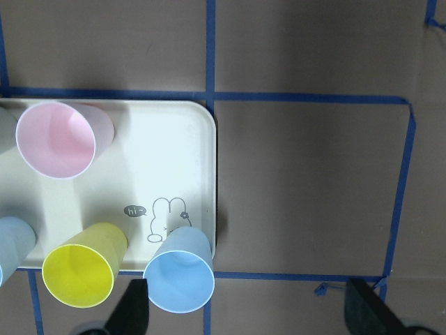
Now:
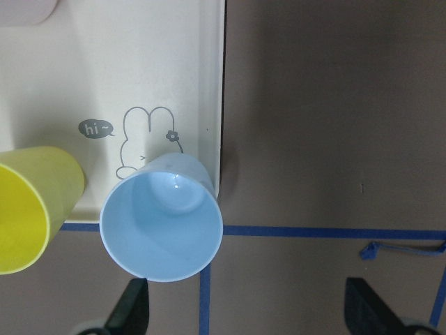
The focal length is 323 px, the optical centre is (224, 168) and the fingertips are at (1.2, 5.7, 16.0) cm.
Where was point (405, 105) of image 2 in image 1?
[337, 195]
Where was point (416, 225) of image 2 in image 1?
[353, 272]
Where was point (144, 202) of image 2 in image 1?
[167, 259]
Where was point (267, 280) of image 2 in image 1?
[250, 309]
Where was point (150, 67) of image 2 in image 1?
[170, 174]
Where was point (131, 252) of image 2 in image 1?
[159, 294]
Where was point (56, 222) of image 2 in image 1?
[115, 274]
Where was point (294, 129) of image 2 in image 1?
[264, 210]
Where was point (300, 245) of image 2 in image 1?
[272, 285]
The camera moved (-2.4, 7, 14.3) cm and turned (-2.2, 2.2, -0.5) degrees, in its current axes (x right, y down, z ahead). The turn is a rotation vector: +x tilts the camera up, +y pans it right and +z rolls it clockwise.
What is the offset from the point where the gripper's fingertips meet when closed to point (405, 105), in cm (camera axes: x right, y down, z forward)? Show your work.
Same point in image 1: (337, 195)
Lens distortion: small
Corrected for the turn = (337, 195) rotated by (2.2, -2.2, 0.5) degrees = (323, 183)
Disparity in x = 323 - 405 = -82 px
Pixels from centre = 323 - 224 = 99 px
Depth = (focal length · move right - pixels from centre · move ahead) / disparity = (323 · (-2.4) - 99 · 14.3) / (-82) = (-775.2 - 1415.7) / (-82) = -2190.9 / (-82) = 26.7 cm
Right of the camera = (x - centre x) · depth / focal length = (405 - 224) · 26.7 / 323 = 15.0 cm
Down from the camera = (y - centre y) · depth / focal length = (105 - 168) · 26.7 / 323 = -5.2 cm
Offset = (right, down, depth) - fingertips = (15.0, -5.2, 26.7) - (1.2, 5.7, 16.0) = (13.8, -10.9, 10.7) cm
Is that point where the fingertips would close? no
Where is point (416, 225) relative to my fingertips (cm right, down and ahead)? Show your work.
Same point in image 1: (353, 272)
Lens distortion: small
Corrected for the turn = (353, 272) rotated by (2.2, -2.2, 0.5) degrees = (337, 258)
Disparity in x = 337 - 416 = -79 px
Pixels from centre = 337 - 224 = 113 px
Depth = (focal length · move right - pixels from centre · move ahead) / disparity = (323 · (-2.4) - 113 · 14.3) / (-79) = (-775.2 - 1615.9) / (-79) = -2391.1 / (-79) = 30.3 cm
Right of the camera = (x - centre x) · depth / focal length = (416 - 224) · 30.3 / 323 = 18.0 cm
Down from the camera = (y - centre y) · depth / focal length = (225 - 168) · 30.3 / 323 = 5.3 cm
Offset = (right, down, depth) - fingertips = (18.0, 5.3, 30.3) - (1.2, 5.7, 16.0) = (16.8, -0.4, 14.3) cm
Is that point where the fingertips would close? no
